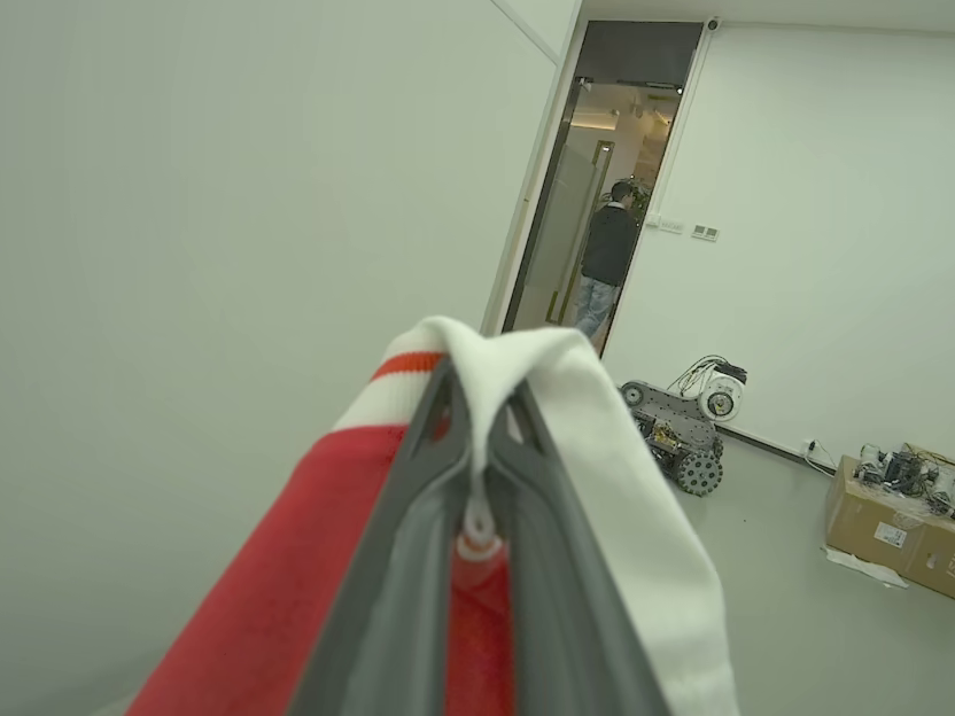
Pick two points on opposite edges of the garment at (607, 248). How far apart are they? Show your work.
Physical size: about 55.6 cm
Endpoints: (598, 279), (622, 206)
Size in pixels = sqrt((622 - 598)^2 + (279 - 206)^2) = 77 px
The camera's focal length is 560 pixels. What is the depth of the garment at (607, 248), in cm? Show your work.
Depth = focal length * physical size / size in pixels = 560 * 55.6 / 77 = 404.4 cm
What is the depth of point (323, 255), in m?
0.836
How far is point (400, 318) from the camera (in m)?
1.019
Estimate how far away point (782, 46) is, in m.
3.427
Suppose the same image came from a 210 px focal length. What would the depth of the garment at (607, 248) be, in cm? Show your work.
Depth = focal length * physical size / size in pixels = 210 * 55.6 / 77 = 151.6 cm
